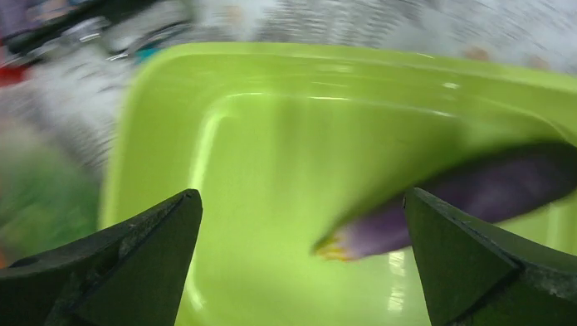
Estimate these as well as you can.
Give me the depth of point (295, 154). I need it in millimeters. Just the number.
318

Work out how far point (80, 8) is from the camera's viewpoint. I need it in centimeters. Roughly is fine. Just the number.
33

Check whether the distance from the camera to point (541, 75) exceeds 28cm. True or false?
False

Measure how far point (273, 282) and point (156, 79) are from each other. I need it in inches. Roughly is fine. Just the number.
8

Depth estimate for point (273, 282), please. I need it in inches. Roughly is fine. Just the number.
13

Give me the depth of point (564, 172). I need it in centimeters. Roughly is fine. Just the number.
23

